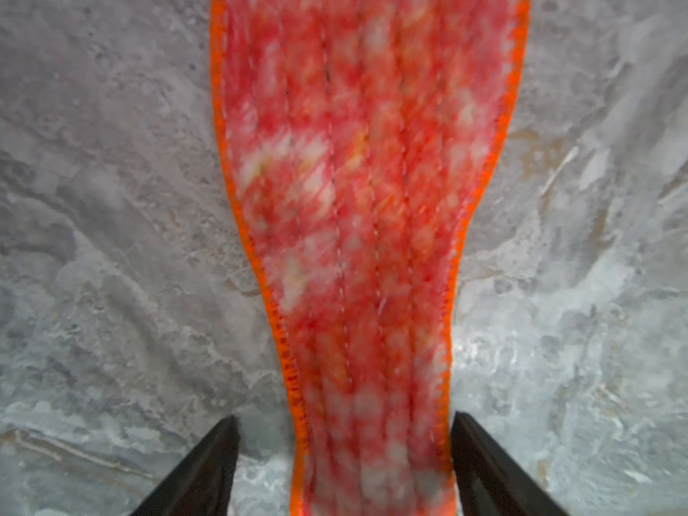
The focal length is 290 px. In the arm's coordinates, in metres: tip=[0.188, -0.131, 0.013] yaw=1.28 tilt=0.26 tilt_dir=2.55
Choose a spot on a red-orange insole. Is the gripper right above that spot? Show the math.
Red-orange insole: at (354, 222)
Going straight down, the gripper lands at: (344, 427)
Gap right in the picture ≈ 0.003 m
Gap up in the picture ≈ 0.064 m
Picture right, in the arm's axes = (cos(yaw), sin(yaw)) = (cos(1.28), sin(1.28)) = (0.287, 0.958)
Picture up, in the arm's axes = (-sin(yaw), cos(yaw)) = (-0.958, 0.287)
Move = gap right × picture right + gap up × picture up = 0.003 × (0.287, 0.958) + 0.064 × (-0.958, 0.287) = (-0.060, 0.021) m
New position = tip + move = (0.188, -0.131) + (-0.060, 0.021) = (0.128, -0.110) m
Distance to move = √((-0.060)² + 0.021²) = 0.064 m
Lined up (within 0.02 m)? 0.064 ≥ 0.02, so no
